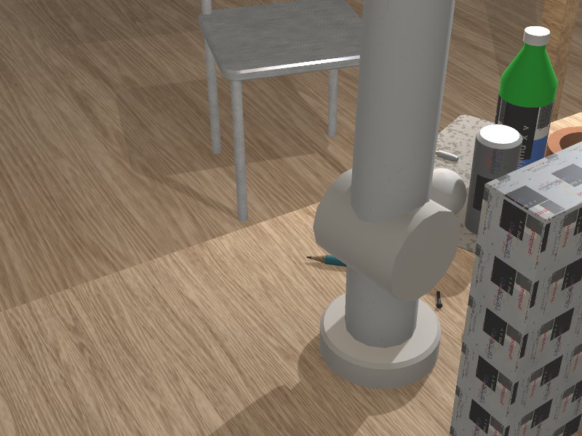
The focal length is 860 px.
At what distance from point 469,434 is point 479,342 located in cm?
10.7

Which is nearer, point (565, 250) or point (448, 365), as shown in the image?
point (565, 250)

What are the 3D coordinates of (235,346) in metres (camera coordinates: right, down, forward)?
(-0.059, 0.136, 0.906)

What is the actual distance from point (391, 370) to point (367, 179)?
20.3 cm

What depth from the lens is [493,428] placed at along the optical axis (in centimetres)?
72.7

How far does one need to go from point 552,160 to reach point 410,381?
0.297 meters

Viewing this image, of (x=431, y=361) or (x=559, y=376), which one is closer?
(x=559, y=376)

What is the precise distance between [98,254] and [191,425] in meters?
1.529

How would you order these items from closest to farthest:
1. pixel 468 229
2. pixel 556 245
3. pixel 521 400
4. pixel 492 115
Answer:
pixel 556 245 < pixel 521 400 < pixel 468 229 < pixel 492 115

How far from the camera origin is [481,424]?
74.0 centimetres

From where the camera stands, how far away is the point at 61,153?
2716mm

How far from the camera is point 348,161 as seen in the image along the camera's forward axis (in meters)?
2.657

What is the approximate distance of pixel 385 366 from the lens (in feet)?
2.737

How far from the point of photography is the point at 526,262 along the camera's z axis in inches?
24.50

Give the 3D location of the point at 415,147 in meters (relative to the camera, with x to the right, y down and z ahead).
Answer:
(0.105, -0.060, 0.725)

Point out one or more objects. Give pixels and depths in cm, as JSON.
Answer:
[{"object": "bottle", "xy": [529, 95], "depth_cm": 105.2}, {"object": "plug", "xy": [447, 155], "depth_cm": 119.8}]

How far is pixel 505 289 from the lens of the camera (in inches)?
25.69

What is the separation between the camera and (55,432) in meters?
0.815
